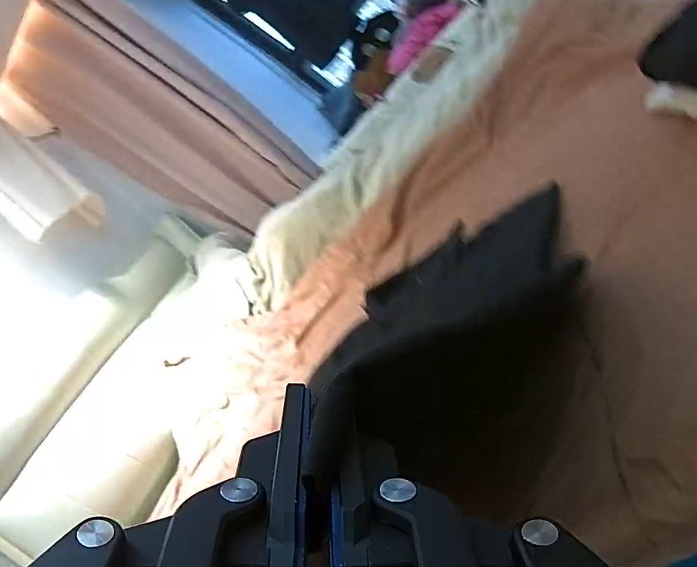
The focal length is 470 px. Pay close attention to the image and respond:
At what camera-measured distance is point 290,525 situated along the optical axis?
7.3 centimetres

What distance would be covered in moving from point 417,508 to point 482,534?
0.043 ft

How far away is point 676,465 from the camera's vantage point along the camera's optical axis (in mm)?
110

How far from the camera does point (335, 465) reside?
0.289 ft

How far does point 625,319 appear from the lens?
0.515 feet

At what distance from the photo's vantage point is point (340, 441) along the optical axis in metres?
0.09

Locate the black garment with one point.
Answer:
(473, 328)

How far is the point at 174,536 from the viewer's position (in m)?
0.06

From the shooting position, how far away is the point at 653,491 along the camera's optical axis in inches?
4.36

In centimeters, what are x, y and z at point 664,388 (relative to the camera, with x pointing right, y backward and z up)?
(10.7, -12.9, -3.5)

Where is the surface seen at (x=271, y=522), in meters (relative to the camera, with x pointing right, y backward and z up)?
(-0.013, -0.073, -0.041)

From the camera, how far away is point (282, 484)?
0.08 metres
